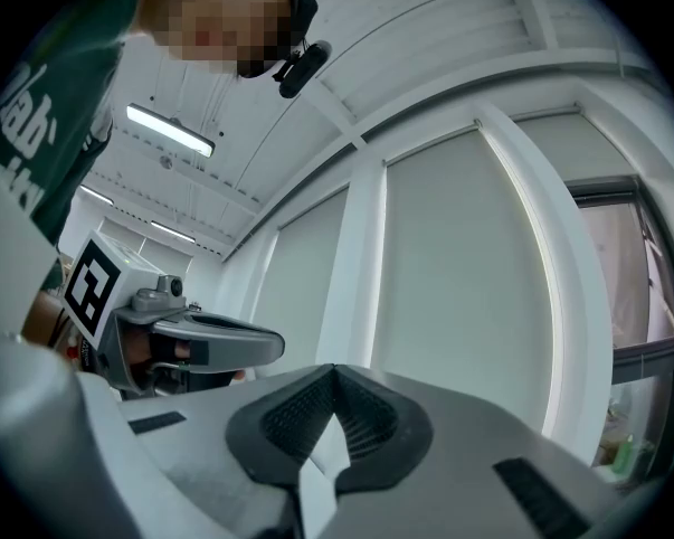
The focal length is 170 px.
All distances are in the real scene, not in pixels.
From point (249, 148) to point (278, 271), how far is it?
1.390 m

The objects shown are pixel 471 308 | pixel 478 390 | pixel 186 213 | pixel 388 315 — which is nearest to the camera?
pixel 478 390

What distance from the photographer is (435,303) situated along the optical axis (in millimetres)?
637

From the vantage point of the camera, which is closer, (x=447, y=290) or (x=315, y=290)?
(x=447, y=290)

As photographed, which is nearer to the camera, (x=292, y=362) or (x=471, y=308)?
(x=471, y=308)

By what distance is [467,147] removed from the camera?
746mm

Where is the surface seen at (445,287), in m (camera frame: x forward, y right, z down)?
(0.628, 0.449, 0.073)

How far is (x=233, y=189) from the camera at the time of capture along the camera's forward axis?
2046mm

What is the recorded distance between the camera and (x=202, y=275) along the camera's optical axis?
4.024 metres

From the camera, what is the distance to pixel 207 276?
408.8cm

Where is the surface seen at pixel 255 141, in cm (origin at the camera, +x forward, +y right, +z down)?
(141.8, -83.2, -131.8)

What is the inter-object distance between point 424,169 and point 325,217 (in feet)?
3.000

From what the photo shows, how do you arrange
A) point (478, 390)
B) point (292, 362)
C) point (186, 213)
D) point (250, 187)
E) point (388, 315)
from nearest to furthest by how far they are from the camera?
point (478, 390)
point (388, 315)
point (292, 362)
point (250, 187)
point (186, 213)

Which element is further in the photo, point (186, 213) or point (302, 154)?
point (186, 213)

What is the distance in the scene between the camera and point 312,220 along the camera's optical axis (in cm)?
171.7

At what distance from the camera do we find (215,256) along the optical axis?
14.223ft

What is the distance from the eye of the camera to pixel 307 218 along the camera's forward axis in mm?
1817

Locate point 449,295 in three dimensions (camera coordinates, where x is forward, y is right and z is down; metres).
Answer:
(0.605, 0.457, 0.103)

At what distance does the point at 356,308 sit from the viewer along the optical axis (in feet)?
2.433

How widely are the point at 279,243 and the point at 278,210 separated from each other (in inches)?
18.32

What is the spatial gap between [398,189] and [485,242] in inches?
26.10

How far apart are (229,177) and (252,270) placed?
4.178ft

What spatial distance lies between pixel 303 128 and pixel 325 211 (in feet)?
2.674
